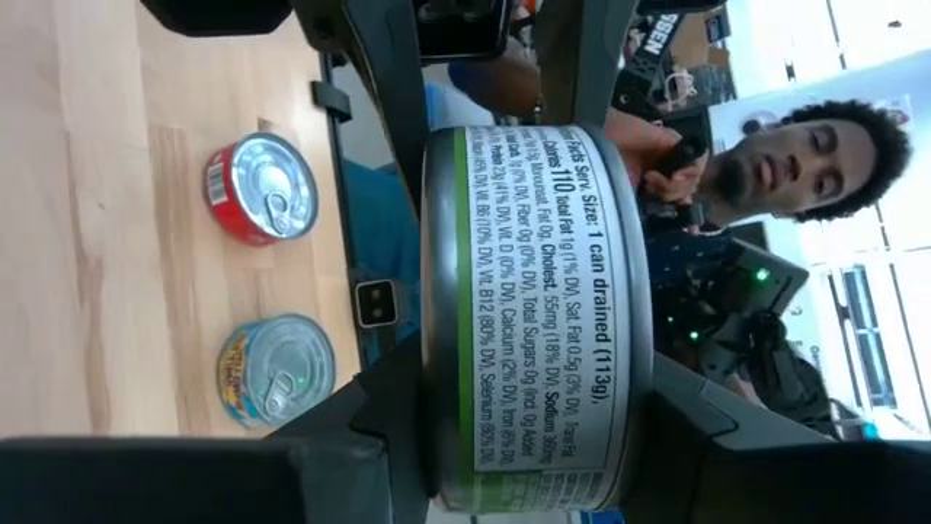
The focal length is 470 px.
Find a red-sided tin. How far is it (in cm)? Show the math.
Position in the image: (259, 189)
Endpoints: (237, 143), (285, 239)
Apparent size = √((285 - 237)² + (239 - 143)²) = 107 px
Physical size ≈ 7.7 cm
Depth = focal length · physical size / apparent size = 470 · 7.7 / 107 = 33.8 cm
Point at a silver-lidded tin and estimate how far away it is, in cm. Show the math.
Position in the image: (538, 320)
Endpoints: (424, 322), (651, 314)
Apparent size = √((651 - 424)² + (322 - 314)²) = 227 px
Physical size ≈ 3.5 cm
Depth = focal length · physical size / apparent size = 470 · 3.5 / 227 = 7.2 cm
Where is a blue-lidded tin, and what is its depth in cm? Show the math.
Position in the image: (277, 364)
Endpoints: (219, 385), (333, 358)
Apparent size = √((333 - 219)² + (385 - 358)²) = 117 px
Physical size ≈ 8.7 cm
Depth = focal length · physical size / apparent size = 470 · 8.7 / 117 = 34.9 cm
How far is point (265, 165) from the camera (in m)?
0.36
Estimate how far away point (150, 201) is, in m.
0.30
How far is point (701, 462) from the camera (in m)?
0.06
